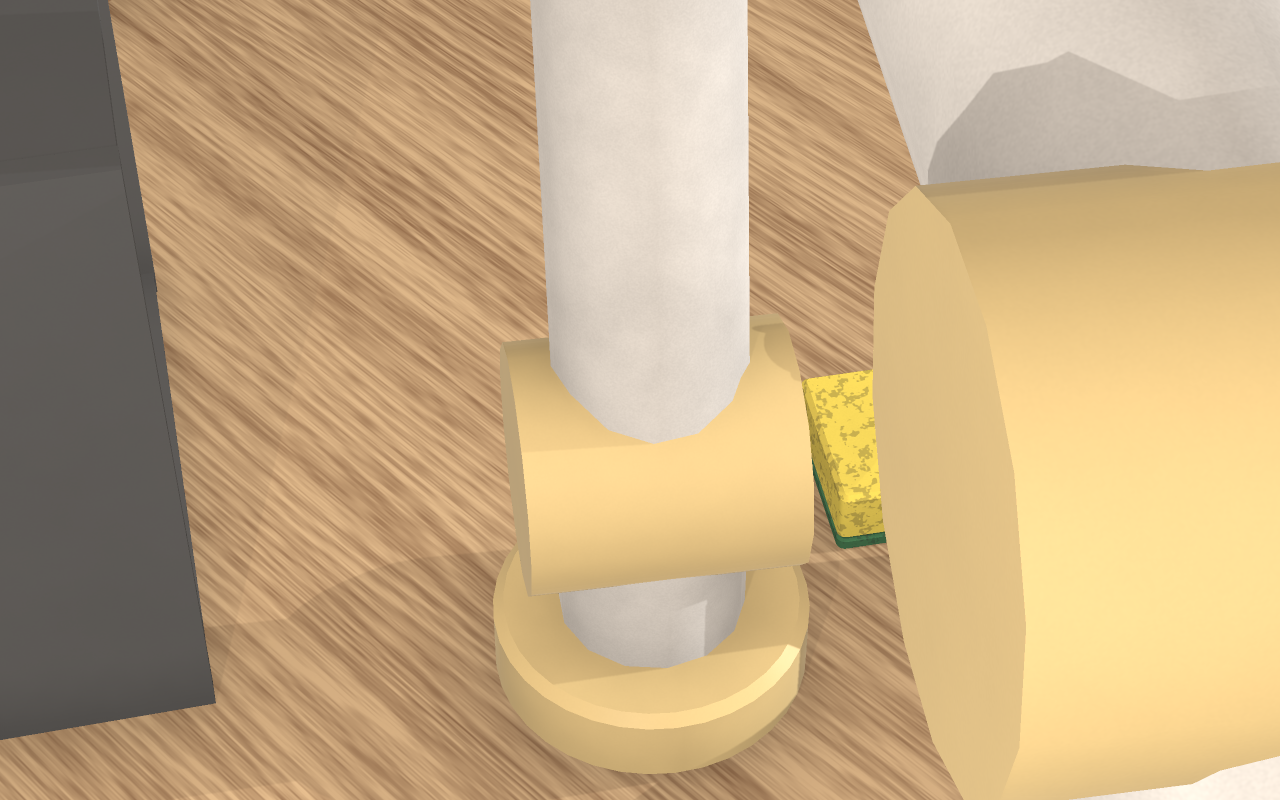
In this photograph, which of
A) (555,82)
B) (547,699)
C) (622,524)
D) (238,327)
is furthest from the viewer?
(238,327)

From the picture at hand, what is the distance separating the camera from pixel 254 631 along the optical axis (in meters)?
1.044

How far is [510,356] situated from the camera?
0.931 metres

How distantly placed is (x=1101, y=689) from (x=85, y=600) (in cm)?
66.0

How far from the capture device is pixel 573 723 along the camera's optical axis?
3.226 ft

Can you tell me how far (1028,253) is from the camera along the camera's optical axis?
14.28 inches

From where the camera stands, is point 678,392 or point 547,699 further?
point 547,699

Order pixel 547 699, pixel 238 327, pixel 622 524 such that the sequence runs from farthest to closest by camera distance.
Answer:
pixel 238 327 → pixel 547 699 → pixel 622 524

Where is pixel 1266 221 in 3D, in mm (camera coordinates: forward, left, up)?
(367, -85, 24)

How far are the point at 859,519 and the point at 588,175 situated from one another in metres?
0.256

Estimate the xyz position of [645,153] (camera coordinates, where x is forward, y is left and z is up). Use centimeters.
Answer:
(84.9, -0.2, 7.7)

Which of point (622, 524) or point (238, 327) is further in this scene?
point (238, 327)

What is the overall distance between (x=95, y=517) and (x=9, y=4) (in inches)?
7.00

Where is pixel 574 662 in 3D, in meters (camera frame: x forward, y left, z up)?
(0.990, 0.024, -0.096)

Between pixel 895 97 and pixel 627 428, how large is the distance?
0.470 meters

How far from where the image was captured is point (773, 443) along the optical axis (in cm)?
91.6

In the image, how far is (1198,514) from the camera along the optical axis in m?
0.350

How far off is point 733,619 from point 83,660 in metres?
0.238

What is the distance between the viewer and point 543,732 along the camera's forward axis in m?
1.000

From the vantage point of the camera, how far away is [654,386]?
89.8 cm

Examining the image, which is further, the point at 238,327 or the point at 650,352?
the point at 238,327

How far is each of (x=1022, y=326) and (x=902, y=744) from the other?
67.1cm

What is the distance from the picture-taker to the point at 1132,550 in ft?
1.147
